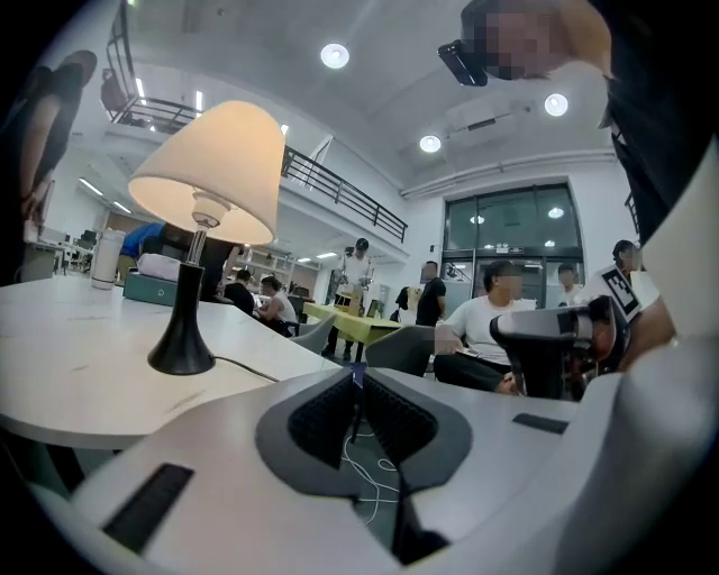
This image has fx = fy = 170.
1. How far away does the grey chair at pixel (397, 349) sit from the point where this was shot?
about 0.81 m
2. Let me know whether point (214, 367) is farther from the camera than 0.08 m.
yes
3. Please compare point (374, 213) and point (421, 297) and say which is nearer to the camera.
point (421, 297)
4. Along the viewing direction, how far away is point (497, 198)?
about 3.64 m
